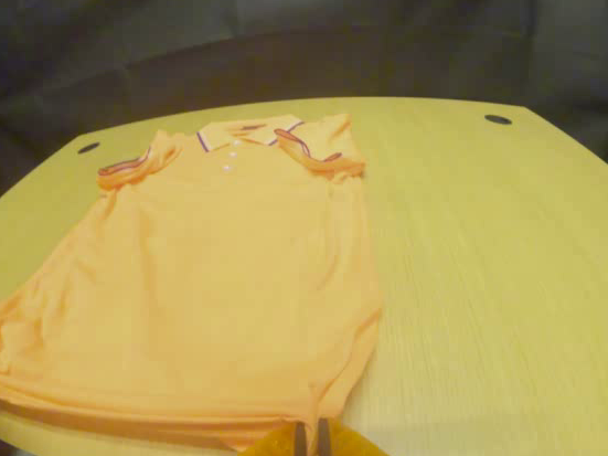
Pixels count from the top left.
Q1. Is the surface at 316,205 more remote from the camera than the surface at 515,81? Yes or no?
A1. no

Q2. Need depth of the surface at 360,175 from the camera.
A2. approx. 399 millimetres

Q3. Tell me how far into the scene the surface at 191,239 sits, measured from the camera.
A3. approx. 324 millimetres

